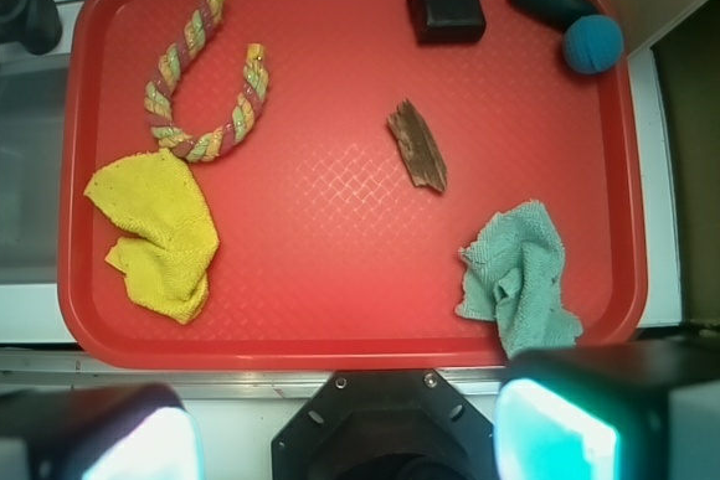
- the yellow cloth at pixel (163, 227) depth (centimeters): 27
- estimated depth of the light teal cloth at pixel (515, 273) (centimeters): 28
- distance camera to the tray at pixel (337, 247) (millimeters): 284
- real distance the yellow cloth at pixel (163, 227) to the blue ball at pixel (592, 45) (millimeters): 322
